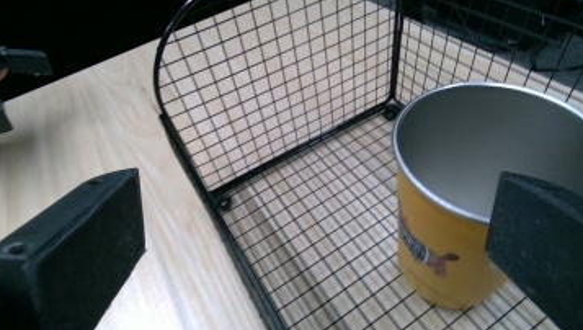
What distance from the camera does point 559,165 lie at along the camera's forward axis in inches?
6.78

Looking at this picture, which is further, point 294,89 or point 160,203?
point 294,89

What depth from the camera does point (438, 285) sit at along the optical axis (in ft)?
0.647

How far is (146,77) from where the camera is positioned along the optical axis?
45.1cm

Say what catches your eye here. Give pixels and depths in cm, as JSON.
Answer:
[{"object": "cup", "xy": [445, 234], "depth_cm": 15.3}]

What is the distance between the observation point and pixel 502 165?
204mm

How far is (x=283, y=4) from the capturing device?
1.757ft

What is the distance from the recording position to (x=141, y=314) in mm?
247

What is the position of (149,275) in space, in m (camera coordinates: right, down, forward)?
(-0.107, 0.083, 0.266)

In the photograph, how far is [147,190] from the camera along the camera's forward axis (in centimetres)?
32.3

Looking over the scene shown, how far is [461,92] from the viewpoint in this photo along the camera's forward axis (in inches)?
7.20

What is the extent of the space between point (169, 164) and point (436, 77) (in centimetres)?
28.7

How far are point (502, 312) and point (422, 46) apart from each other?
0.298m

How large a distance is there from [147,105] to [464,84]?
345 millimetres

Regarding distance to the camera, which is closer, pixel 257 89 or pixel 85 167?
pixel 85 167

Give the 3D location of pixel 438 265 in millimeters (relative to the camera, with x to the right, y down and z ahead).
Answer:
(72, 49, 179)

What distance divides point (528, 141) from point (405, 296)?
118mm

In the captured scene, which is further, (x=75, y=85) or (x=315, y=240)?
(x=75, y=85)
